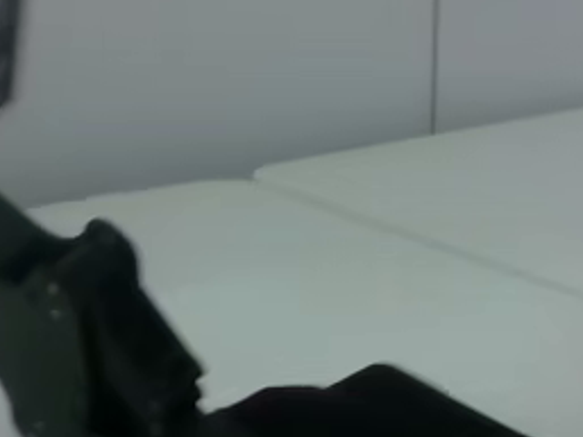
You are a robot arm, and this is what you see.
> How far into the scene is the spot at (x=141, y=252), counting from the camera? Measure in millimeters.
762 millimeters
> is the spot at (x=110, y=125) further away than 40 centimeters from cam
yes
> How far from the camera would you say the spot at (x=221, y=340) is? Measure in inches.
24 inches
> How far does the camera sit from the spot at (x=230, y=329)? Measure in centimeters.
63 centimeters
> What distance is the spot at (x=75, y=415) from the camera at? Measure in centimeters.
40 centimeters
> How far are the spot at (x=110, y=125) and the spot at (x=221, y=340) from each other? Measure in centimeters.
36 centimeters
